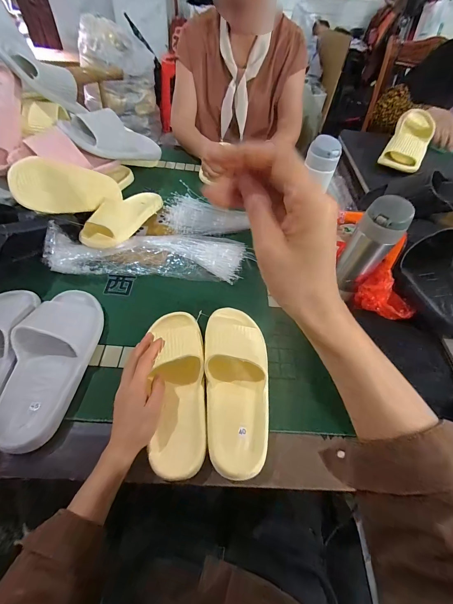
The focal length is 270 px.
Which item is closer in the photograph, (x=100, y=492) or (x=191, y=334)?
(x=100, y=492)

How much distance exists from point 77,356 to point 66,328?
5.4 cm

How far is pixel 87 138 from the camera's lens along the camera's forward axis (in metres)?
0.66

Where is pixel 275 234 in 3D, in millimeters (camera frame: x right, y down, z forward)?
(33, -45, 179)

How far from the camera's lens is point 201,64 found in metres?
0.88

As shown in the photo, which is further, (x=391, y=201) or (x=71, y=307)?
(x=71, y=307)

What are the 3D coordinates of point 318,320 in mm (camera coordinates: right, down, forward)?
(66, 14, 192)

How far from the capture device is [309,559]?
42.6 centimetres

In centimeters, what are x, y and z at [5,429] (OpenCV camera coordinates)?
(-29.5, 17.1, 35.6)

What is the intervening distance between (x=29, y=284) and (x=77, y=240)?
0.13 m

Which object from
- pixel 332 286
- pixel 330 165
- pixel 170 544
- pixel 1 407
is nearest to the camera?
pixel 332 286

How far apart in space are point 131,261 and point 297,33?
0.91m

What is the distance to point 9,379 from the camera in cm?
39.4

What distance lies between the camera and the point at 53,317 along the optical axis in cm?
44.5

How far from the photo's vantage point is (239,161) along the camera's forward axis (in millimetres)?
172

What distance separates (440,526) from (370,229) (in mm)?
365

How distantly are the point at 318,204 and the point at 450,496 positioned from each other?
20.6 centimetres

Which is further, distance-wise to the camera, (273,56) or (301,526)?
(273,56)

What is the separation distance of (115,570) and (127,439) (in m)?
0.20

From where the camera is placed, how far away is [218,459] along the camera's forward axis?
0.36 m

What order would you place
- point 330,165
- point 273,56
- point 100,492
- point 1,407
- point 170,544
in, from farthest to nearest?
point 273,56
point 330,165
point 170,544
point 1,407
point 100,492

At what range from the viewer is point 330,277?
0.611 feet

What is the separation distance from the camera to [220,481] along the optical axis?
1.215 ft
